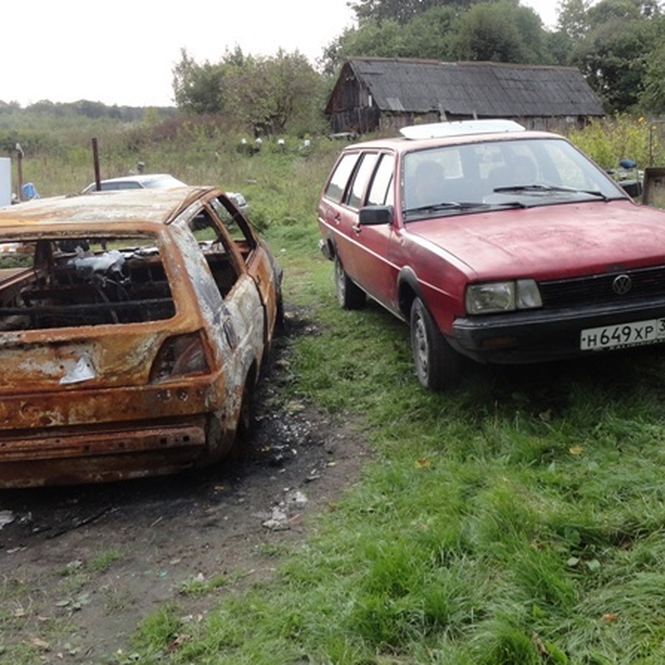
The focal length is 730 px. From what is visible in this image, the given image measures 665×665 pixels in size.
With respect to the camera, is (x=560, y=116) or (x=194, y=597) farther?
(x=560, y=116)

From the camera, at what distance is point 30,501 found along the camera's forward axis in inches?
158

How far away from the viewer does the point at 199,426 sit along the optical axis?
3652 mm

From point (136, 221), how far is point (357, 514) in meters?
1.95

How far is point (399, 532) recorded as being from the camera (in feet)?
10.3

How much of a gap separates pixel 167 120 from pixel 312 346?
3481 cm

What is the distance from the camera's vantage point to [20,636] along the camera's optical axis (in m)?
2.80

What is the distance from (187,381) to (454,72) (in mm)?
37060

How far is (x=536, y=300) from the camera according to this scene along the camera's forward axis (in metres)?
3.85

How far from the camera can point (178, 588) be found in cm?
303

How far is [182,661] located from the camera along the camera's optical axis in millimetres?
2562

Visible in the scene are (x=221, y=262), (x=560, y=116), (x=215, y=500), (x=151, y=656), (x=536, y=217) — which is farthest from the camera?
(x=560, y=116)

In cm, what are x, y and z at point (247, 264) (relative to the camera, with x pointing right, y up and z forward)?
(-65, 53, 562)

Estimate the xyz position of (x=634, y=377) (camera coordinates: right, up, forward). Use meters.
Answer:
(1.78, -0.26, 4.32)

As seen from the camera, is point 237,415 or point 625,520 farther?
point 237,415

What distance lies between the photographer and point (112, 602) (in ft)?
9.77

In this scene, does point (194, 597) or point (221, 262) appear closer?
point (194, 597)

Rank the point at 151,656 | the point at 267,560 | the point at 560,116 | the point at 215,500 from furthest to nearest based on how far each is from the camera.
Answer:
the point at 560,116, the point at 215,500, the point at 267,560, the point at 151,656

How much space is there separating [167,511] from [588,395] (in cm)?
236

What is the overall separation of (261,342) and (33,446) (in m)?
1.82

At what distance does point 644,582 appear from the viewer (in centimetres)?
250

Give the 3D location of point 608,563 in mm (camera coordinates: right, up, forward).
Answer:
(1015, -848, 2689)

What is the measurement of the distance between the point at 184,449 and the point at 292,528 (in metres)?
0.70
